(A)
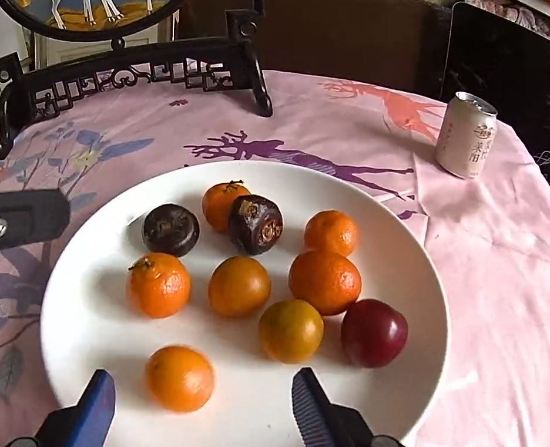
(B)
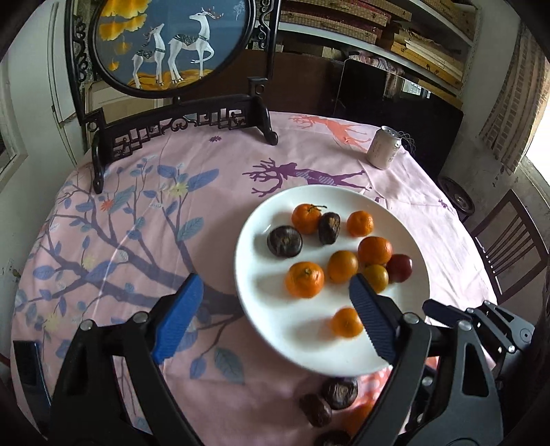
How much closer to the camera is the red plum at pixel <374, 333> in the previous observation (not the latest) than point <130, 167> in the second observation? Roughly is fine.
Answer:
145 mm.
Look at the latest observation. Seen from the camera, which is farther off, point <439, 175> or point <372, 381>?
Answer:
Point <439, 175>.
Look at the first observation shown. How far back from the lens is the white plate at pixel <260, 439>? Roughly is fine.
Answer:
165 mm.
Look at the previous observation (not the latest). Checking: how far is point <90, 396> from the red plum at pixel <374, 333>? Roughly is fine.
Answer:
147 mm.
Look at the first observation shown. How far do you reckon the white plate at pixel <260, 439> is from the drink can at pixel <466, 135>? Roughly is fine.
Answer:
362 mm.
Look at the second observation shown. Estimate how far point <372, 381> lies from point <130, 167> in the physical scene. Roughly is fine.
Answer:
504 mm.
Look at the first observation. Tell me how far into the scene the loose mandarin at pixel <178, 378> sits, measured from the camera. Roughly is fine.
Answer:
153 mm.
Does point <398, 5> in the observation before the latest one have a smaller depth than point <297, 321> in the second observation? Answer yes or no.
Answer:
No.
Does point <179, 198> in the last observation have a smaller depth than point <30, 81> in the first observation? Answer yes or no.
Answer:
Yes.
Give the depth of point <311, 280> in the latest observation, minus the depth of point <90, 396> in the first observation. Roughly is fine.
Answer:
114 mm.
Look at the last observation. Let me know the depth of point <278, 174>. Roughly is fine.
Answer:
361 mm.
